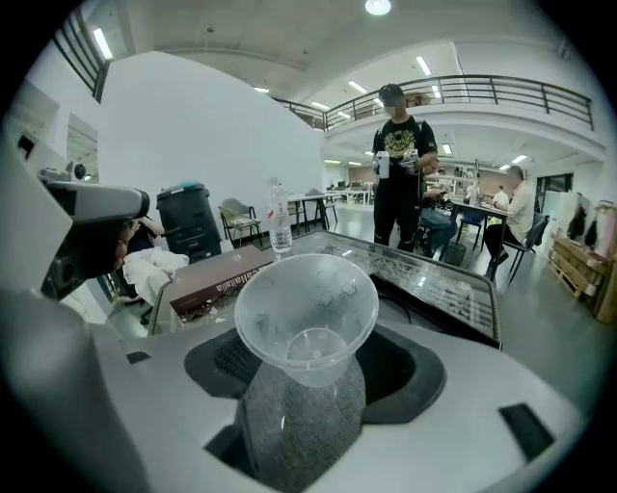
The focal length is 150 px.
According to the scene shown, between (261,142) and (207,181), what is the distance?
1061 mm

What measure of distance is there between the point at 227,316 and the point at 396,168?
1.186 metres

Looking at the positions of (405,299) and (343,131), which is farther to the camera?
(343,131)

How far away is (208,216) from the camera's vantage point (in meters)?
1.354

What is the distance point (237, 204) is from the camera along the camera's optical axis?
2.065m

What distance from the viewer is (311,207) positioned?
2894mm

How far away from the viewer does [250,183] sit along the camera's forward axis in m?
2.099

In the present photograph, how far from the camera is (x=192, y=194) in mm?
1153

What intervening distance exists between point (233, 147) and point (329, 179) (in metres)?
5.571

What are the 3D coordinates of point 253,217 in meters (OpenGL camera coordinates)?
(-0.885, 0.458, -2.141)

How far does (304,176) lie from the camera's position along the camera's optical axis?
2733 millimetres

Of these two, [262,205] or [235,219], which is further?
[262,205]

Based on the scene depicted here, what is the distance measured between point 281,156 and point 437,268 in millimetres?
2716

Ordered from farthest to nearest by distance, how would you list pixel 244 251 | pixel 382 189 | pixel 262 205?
pixel 262 205 → pixel 382 189 → pixel 244 251

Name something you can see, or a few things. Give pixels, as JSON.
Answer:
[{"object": "cup", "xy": [306, 311]}]

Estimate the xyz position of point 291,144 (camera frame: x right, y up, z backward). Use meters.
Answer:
(-0.346, 1.873, -2.350)

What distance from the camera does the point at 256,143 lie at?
6.436 ft

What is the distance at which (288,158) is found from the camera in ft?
7.874
